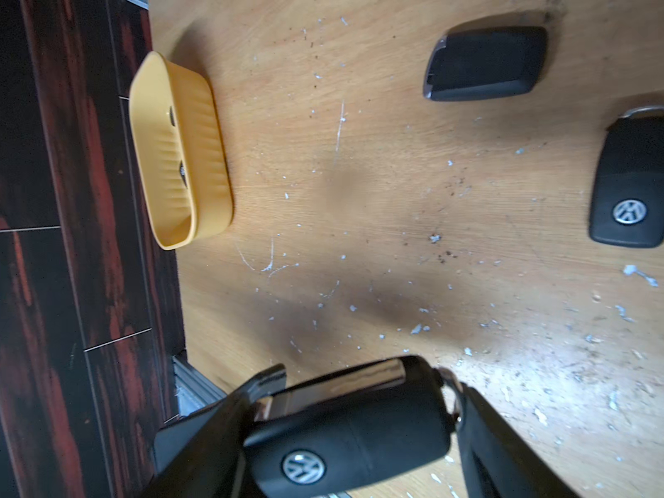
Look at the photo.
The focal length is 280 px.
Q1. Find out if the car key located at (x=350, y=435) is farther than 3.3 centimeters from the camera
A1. Yes.

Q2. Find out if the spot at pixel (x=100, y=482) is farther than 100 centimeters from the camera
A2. No.

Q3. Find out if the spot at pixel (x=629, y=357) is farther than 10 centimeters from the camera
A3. Yes.

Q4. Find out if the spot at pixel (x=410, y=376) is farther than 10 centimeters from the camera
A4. No.

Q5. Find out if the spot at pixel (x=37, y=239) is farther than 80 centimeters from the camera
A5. No.

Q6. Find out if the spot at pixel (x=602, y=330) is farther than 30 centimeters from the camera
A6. No.

